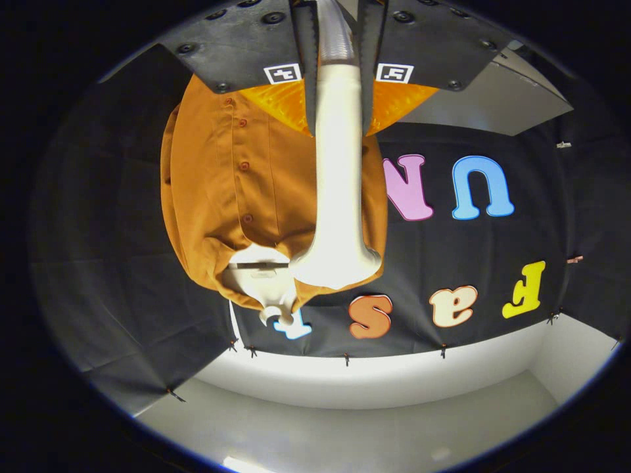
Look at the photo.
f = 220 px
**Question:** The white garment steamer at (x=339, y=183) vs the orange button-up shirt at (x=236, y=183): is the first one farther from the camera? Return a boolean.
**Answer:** false

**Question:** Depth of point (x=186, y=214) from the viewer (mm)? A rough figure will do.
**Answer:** 359 millimetres

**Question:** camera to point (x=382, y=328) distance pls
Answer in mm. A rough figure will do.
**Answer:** 887 millimetres

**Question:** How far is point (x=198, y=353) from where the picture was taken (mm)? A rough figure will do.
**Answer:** 801 millimetres

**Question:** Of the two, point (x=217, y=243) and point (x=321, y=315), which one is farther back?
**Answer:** point (x=321, y=315)

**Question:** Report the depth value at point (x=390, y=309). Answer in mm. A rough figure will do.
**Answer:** 866 millimetres

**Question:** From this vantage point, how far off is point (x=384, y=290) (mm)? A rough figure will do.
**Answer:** 864 millimetres

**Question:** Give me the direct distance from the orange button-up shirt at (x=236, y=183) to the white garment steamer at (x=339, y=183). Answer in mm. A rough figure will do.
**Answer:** 261 millimetres

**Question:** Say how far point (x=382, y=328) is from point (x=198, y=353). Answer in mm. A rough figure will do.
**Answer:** 926 millimetres

